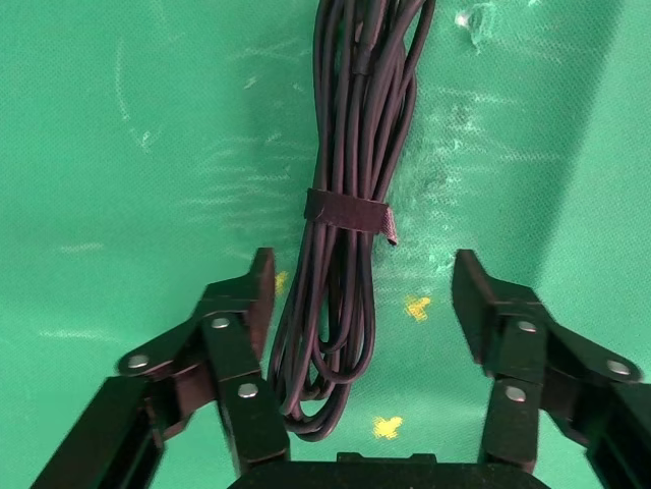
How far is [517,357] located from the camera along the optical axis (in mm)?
103

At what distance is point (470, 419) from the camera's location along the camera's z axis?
0.657 ft

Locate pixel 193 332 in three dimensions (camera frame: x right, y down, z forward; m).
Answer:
(-0.035, 0.023, 0.117)

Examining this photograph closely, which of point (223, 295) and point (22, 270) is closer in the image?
point (223, 295)

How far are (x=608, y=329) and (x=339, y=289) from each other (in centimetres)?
11.9

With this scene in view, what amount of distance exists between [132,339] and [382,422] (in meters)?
0.120

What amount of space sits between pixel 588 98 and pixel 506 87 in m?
0.032

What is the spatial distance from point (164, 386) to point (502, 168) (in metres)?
0.141

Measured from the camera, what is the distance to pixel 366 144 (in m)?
0.152

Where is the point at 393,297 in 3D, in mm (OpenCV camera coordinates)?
(29, 23, 187)

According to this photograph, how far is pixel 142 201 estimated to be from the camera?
183 millimetres

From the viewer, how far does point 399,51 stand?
14.6cm

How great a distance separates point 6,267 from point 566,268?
23.8 centimetres

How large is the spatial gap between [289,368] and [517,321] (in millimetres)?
92

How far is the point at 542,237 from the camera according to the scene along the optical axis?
0.581 ft

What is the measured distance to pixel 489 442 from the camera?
8.0 cm

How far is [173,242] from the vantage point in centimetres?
18.7

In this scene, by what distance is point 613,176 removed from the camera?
0.556 ft

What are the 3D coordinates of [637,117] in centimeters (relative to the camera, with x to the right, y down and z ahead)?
(11.9, -4.8, 16.3)
